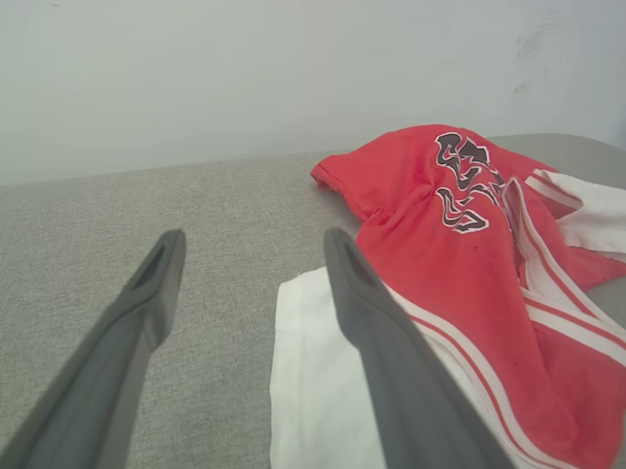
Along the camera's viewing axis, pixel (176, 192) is 33.3 cm out.
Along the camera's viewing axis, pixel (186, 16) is 45.3 cm out.
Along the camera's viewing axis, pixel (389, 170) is 31.9 cm out.
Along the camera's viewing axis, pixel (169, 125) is 53.1 cm out.
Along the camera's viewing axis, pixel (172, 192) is 33.3 cm out.
